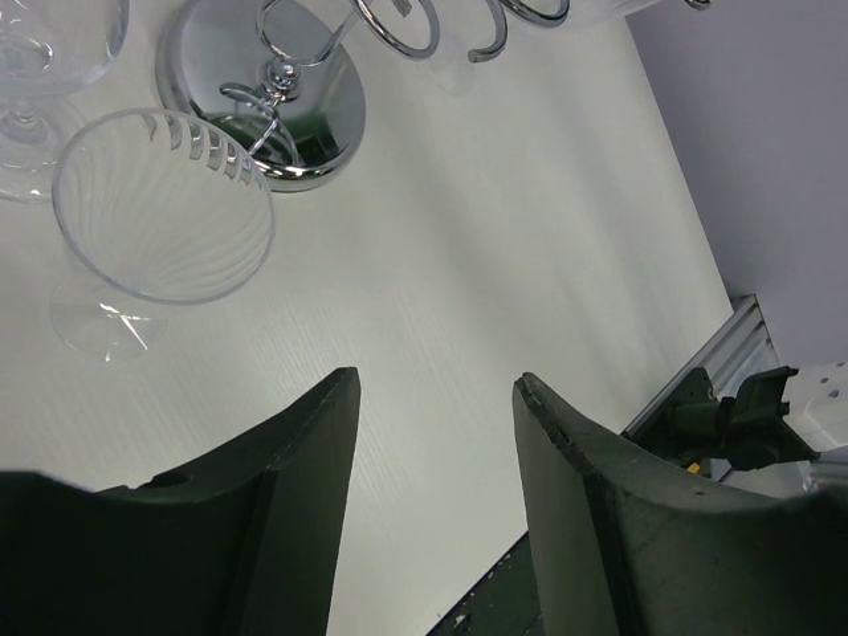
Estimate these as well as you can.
(1) Tell me the distance from the viewpoint to the ribbed bowl at 163,206. [centimetres] A rough figure will do.
Solution: 32 cm
(2) Do you need to move left to be aligned with the ribbed bowl at 163,206?
Solution: yes
